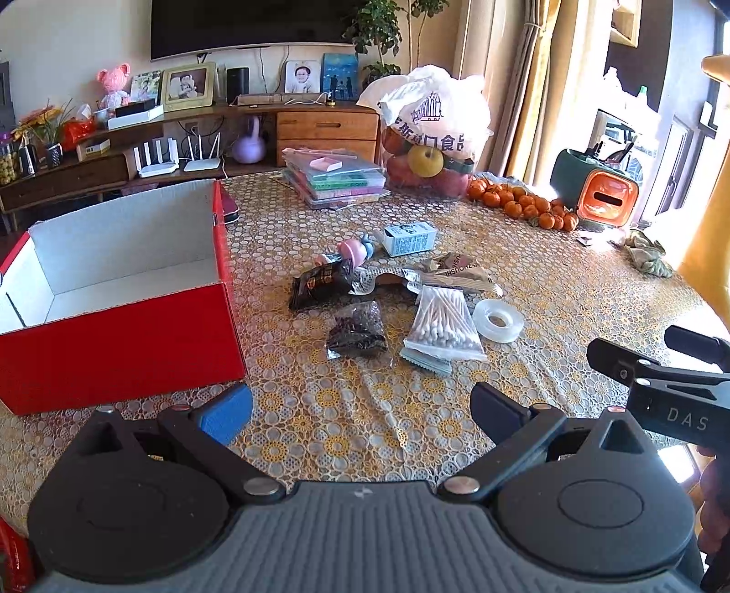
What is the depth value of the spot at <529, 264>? Roughly 504mm.
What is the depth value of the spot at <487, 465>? Roughly 65mm.
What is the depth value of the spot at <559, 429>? Roughly 78mm.
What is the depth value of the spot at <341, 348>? Roughly 305mm.
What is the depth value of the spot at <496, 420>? Roughly 104mm.
